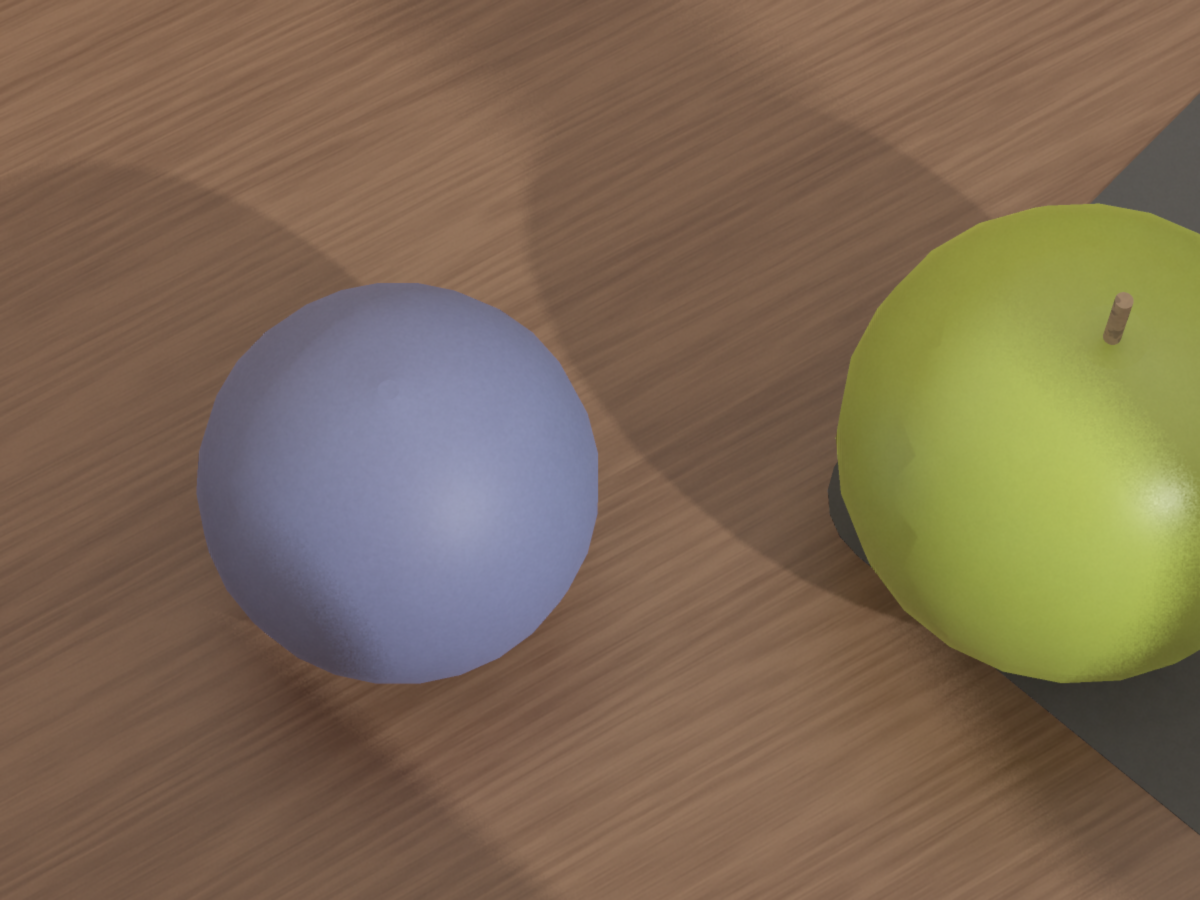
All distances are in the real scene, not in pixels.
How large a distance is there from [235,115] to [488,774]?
0.12m

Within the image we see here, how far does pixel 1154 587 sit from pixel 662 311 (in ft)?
0.35

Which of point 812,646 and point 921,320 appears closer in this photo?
point 921,320

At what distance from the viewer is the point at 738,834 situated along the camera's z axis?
44.9 cm

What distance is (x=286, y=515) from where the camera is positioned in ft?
1.37

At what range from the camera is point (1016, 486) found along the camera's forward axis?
0.41 m

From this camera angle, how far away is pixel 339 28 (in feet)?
1.68

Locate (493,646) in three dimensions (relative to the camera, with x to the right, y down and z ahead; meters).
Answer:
(-0.015, 0.028, 0.431)

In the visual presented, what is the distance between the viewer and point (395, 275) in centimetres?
49.1

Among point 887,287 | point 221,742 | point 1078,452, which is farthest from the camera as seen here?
point 887,287

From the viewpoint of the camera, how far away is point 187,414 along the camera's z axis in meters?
0.48

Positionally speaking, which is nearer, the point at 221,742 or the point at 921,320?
the point at 921,320

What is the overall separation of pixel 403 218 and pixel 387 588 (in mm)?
98

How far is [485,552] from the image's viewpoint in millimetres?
418

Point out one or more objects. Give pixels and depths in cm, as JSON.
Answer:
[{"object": "ball", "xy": [398, 483], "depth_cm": 41.3}]

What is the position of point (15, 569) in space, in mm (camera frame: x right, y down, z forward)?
(-90, 18, 467)

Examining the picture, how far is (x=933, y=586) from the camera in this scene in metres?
0.42

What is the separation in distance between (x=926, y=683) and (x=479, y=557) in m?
0.08
